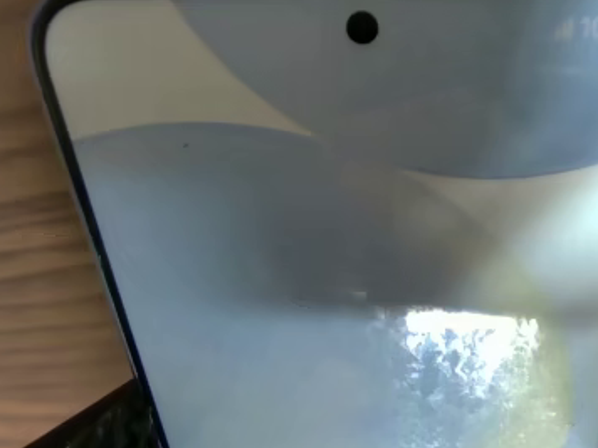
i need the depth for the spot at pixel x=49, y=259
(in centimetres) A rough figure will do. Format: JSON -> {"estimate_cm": 11}
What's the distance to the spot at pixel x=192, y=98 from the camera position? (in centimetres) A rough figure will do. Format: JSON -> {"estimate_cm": 6}
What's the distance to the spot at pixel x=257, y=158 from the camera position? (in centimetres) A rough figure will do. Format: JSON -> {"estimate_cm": 7}
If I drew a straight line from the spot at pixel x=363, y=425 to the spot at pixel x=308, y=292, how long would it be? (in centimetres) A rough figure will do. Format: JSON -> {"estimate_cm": 3}
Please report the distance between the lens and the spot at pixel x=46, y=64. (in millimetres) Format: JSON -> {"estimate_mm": 67}
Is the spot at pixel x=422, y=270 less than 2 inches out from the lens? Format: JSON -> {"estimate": false}
